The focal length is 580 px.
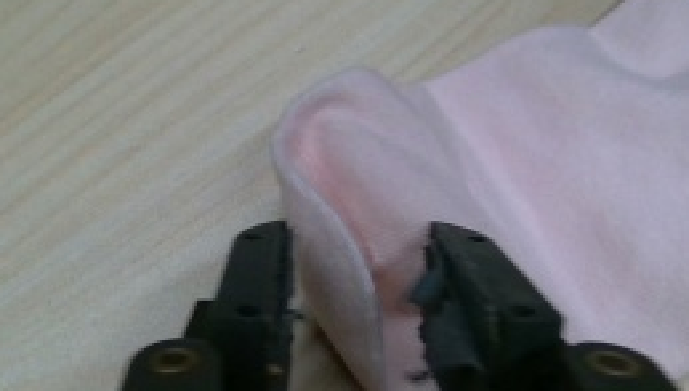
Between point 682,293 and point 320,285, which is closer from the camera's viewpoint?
point 320,285

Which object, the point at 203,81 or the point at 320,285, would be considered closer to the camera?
the point at 320,285

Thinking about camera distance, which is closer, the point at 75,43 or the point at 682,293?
the point at 682,293

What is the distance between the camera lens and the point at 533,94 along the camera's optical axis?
0.126 m

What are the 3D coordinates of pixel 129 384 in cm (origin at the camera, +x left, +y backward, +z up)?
(2.5, -6.3, -2.1)

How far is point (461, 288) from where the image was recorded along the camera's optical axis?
8.4 centimetres

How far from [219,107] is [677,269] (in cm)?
10.5

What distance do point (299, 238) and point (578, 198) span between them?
54 millimetres

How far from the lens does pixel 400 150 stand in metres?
0.107

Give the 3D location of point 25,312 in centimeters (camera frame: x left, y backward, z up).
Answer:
(6.9, -11.9, -2.5)

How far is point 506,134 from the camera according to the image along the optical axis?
12.1cm

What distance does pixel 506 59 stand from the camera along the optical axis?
14.3cm

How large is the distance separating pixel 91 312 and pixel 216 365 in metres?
0.066

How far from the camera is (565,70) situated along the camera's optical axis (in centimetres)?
13.6

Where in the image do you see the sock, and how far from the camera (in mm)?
(607, 190), 112 mm

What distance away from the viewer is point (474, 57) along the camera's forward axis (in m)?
0.145

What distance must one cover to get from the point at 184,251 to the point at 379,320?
5.4 cm

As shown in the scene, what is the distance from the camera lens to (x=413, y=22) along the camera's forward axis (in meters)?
0.149
